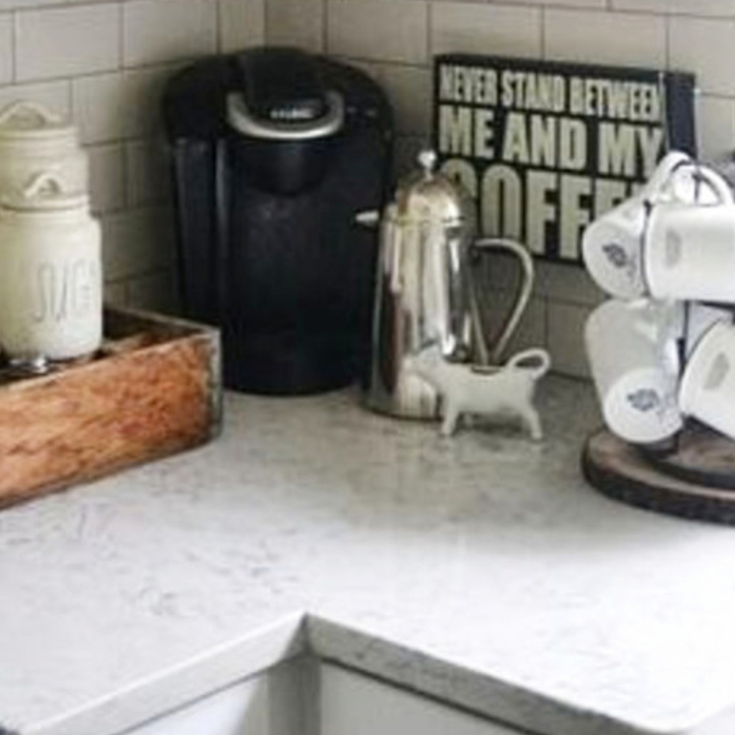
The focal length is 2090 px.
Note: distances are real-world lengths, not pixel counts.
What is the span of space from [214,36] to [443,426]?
0.58 m

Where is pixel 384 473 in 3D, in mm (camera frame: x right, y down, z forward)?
(16, 100, 1987)

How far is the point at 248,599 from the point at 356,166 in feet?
2.30

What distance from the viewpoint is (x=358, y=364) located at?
7.45 feet

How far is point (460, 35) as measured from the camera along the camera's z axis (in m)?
2.28

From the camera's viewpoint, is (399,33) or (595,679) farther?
(399,33)

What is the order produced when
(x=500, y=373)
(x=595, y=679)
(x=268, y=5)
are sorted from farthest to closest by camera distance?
(x=268, y=5) > (x=500, y=373) > (x=595, y=679)

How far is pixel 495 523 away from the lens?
6.08 feet

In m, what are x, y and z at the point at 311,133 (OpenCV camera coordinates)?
(-0.06, -0.24, 2.18)

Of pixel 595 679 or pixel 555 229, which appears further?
pixel 555 229

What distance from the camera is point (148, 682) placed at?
5.01 feet

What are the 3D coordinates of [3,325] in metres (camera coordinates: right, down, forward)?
(-0.35, -0.04, 2.00)

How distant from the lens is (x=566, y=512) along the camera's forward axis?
1884mm

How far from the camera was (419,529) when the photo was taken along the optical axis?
184cm

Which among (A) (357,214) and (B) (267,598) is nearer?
(B) (267,598)

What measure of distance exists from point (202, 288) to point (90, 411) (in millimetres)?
333

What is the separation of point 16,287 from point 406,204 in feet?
1.32

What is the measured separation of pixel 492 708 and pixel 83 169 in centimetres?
82

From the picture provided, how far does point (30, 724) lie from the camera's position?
1451 millimetres

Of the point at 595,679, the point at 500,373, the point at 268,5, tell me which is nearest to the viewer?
the point at 595,679

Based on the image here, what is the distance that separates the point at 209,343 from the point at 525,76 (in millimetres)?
458

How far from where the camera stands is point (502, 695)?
1528 millimetres

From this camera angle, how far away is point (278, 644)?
163 centimetres
